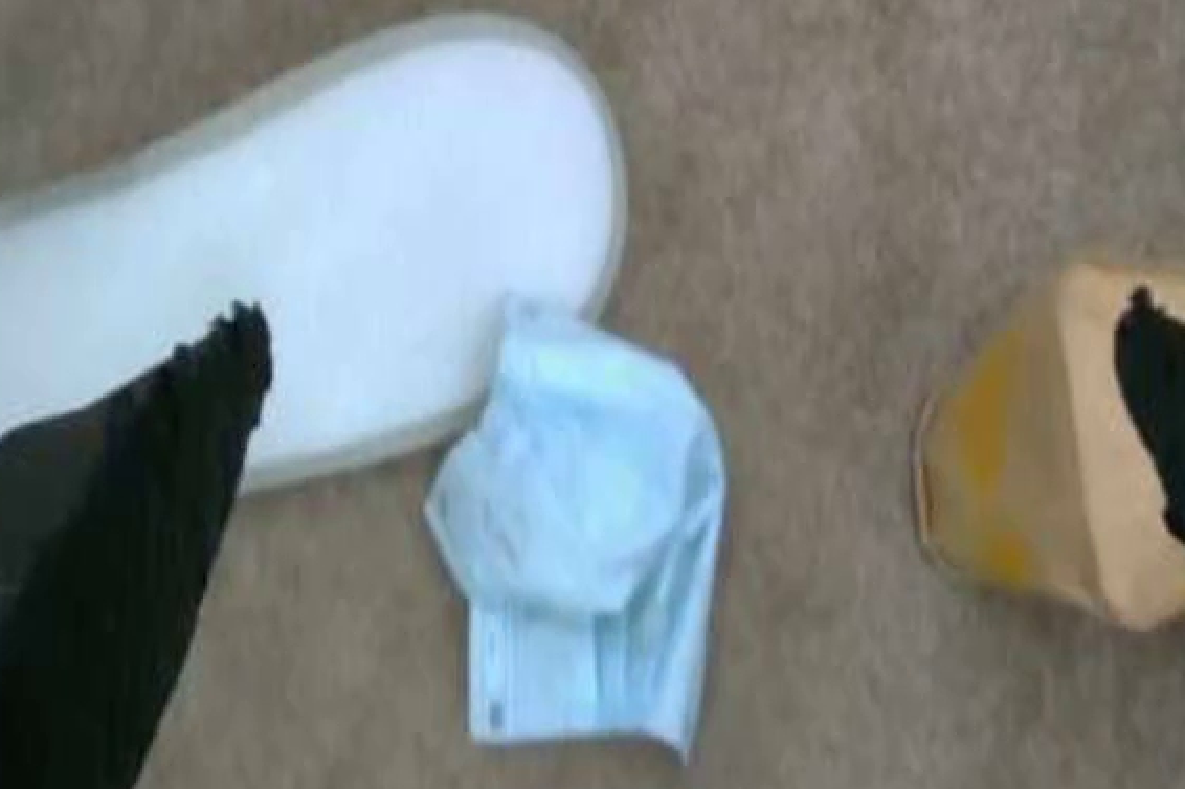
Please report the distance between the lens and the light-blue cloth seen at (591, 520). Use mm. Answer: 339 millimeters
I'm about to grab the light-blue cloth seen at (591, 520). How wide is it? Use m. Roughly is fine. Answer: 0.10 meters
